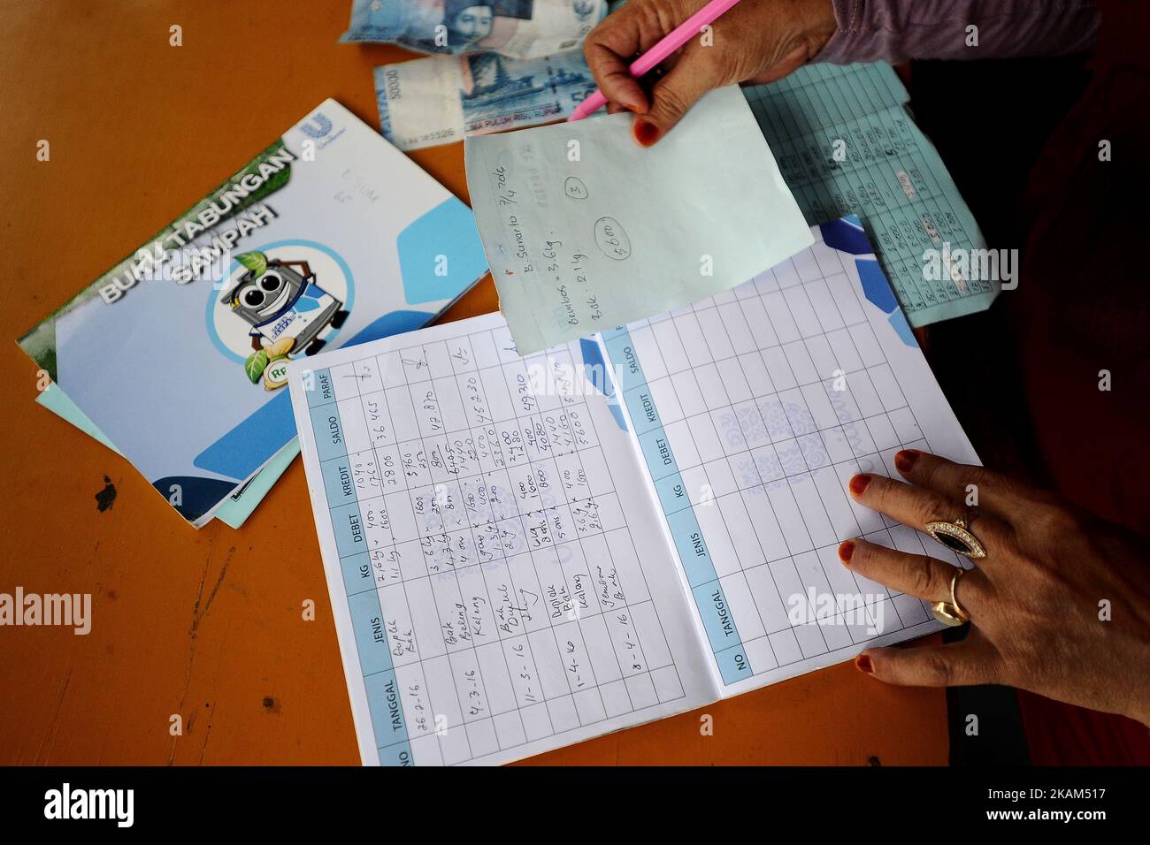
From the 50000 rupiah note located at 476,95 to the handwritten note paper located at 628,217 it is 14.0cm.
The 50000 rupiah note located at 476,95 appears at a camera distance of 56.1cm.
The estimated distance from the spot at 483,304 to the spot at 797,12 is 24.1cm.
